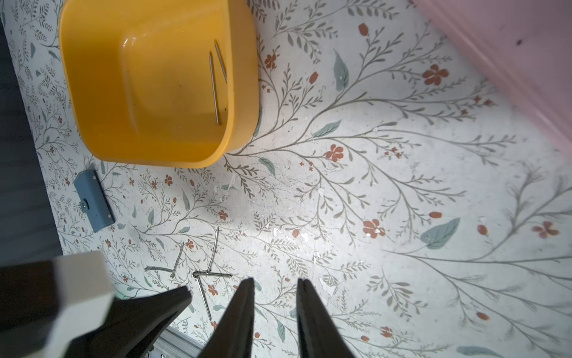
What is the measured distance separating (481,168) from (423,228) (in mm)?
59

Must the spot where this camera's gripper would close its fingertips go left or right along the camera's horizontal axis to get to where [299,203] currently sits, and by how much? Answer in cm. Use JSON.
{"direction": "right", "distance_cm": 2.3}

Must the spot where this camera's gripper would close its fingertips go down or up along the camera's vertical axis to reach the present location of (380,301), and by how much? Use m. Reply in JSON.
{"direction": "down", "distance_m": 0.068}

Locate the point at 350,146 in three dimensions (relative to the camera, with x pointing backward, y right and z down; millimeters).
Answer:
(-187, 68, -25)

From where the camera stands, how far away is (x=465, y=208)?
159 mm

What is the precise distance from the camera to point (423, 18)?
0.147 meters

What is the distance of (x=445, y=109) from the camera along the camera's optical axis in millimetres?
152

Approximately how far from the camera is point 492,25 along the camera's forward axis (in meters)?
0.132

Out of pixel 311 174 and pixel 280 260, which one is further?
pixel 280 260

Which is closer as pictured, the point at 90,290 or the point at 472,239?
the point at 90,290

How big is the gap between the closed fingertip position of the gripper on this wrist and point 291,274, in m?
0.160

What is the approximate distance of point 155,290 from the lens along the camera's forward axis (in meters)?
0.378

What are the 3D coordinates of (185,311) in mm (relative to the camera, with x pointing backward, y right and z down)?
(-349, -160, 222)

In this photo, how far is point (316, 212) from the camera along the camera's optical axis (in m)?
0.213

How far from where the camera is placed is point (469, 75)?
14.3cm

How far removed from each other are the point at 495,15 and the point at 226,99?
22.4 centimetres

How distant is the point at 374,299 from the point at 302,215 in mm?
106

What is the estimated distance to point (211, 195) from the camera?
272 mm

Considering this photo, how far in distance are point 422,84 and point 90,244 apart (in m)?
0.653

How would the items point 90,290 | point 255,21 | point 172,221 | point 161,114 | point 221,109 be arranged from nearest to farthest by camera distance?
point 90,290, point 255,21, point 221,109, point 161,114, point 172,221

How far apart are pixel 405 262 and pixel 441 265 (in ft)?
0.085

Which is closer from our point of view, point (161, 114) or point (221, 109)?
point (221, 109)

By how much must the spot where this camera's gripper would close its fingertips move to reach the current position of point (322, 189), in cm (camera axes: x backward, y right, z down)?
(-11.0, 4.5, -3.7)

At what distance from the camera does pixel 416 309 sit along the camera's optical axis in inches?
7.45

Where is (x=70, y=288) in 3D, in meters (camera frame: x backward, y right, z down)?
(-0.101, -0.104, 0.054)

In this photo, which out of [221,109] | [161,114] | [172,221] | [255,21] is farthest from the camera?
[172,221]

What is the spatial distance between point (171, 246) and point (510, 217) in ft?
1.318
